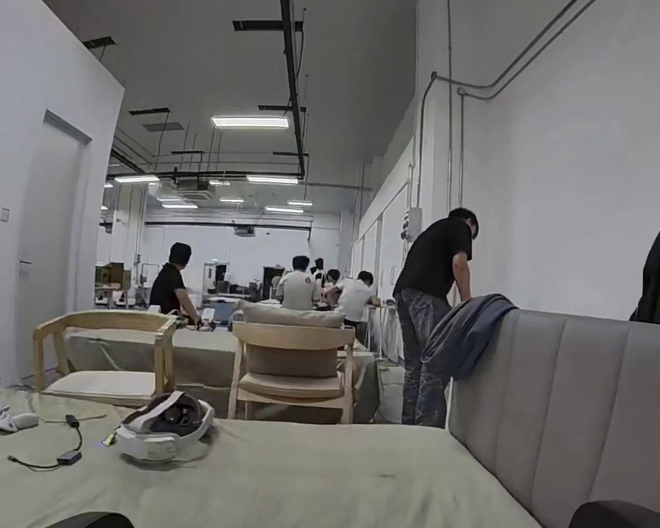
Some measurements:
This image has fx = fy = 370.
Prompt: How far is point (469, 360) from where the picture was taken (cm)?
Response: 82.3

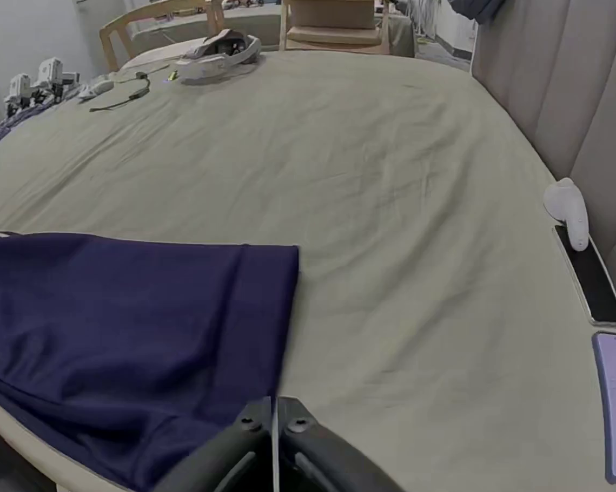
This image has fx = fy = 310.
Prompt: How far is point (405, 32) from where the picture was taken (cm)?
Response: 152.9

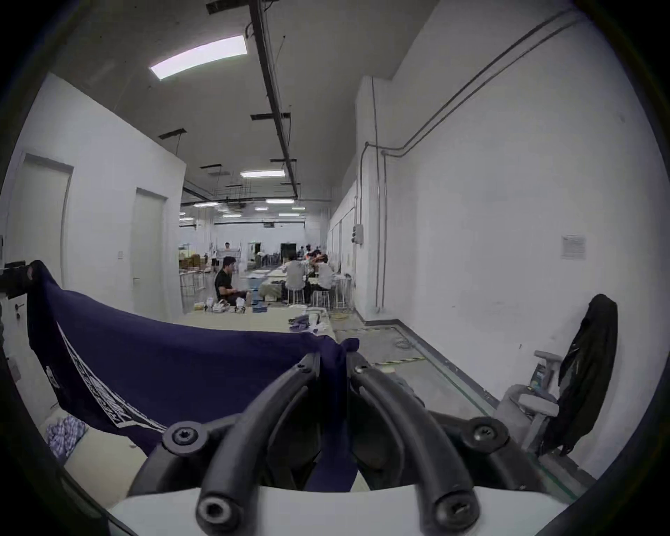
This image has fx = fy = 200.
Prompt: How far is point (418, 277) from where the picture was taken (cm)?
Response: 259.5

